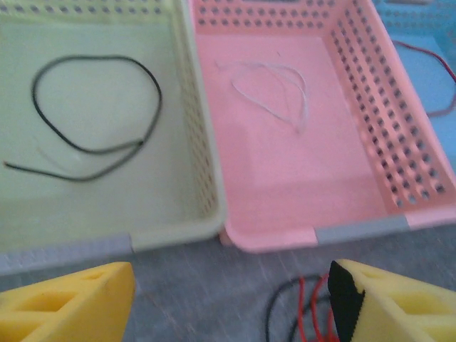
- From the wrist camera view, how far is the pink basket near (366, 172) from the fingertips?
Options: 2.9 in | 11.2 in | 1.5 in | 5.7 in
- 11.2 in
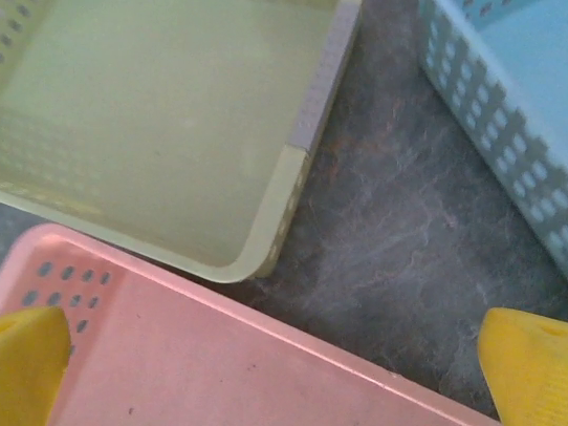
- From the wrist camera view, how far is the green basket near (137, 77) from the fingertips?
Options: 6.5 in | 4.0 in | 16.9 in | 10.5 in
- 10.5 in
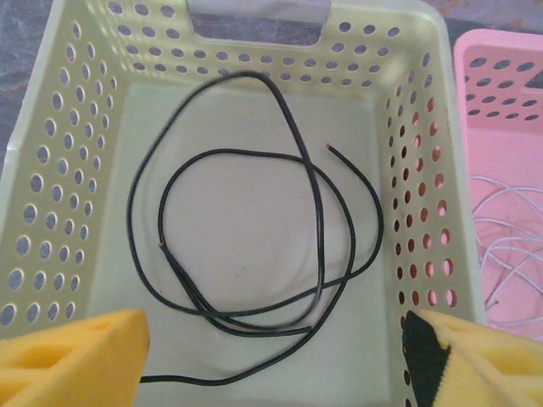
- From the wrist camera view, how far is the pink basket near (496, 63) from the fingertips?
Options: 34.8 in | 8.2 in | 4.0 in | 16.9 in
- 8.2 in
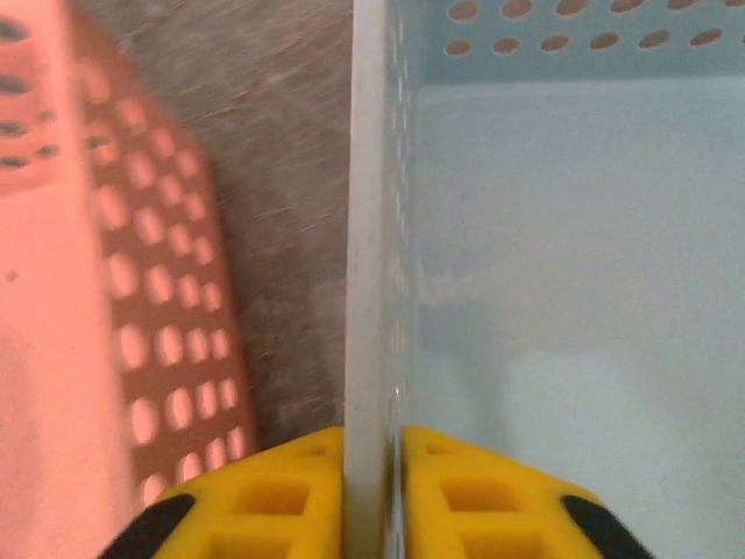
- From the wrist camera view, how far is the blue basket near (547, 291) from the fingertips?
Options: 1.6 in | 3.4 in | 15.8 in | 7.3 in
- 3.4 in
